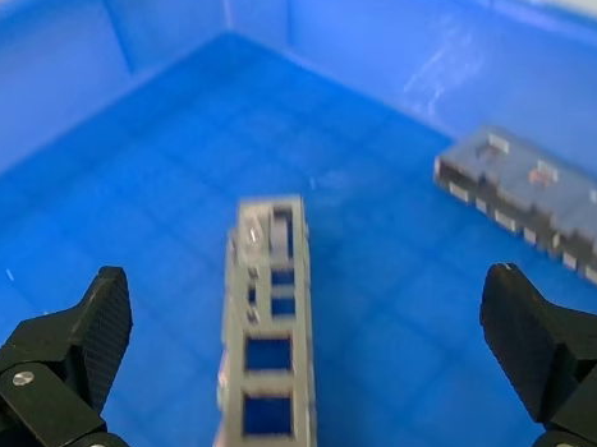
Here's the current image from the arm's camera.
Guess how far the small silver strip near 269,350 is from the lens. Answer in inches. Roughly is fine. Somewhere near 7 in.
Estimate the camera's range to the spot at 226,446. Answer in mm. It's 158 mm away.
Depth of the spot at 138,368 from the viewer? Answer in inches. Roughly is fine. Roughly 8 in from the viewpoint.
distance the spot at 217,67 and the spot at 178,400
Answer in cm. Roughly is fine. roughly 20 cm
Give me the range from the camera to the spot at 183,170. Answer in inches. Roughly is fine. Around 11 in.
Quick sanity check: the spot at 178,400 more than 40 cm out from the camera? No
